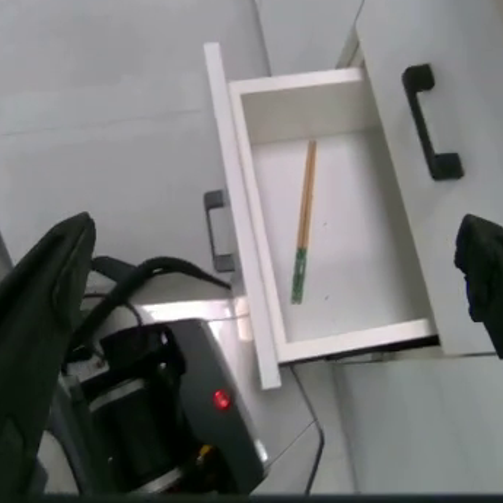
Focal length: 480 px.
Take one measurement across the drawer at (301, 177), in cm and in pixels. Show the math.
True size ≈ 31.7 cm
Edges: (277, 78), (344, 351)
Size in pixels = √((344 - 277)² + (351 - 78)²) = 281 px
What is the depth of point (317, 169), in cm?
66.7
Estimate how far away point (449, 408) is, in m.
0.43
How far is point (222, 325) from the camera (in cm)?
74.4
